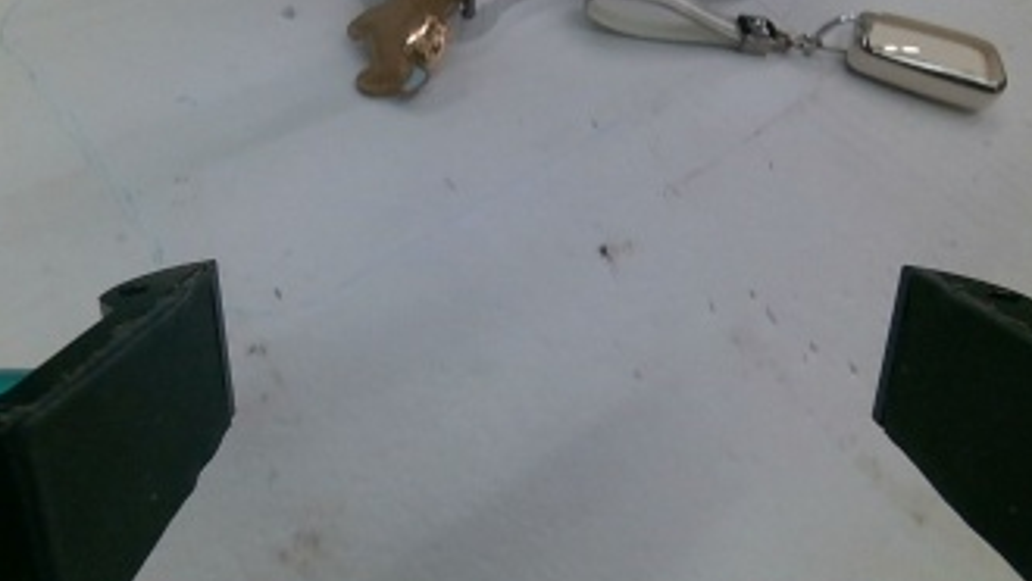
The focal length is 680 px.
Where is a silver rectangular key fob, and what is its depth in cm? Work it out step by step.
Location: (930, 57)
Edge pixels: (855, 35), (1004, 84)
Size in pixels = √((1004 − 855)² + (84 − 35)²) = 157 px
Actual size ≈ 6.7 cm
Depth = focal length × actual size / size in pixels = 680 × 6.7 / 157 = 29.0 cm
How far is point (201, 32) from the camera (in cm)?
25.0
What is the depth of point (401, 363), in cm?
19.3
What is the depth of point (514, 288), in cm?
21.2
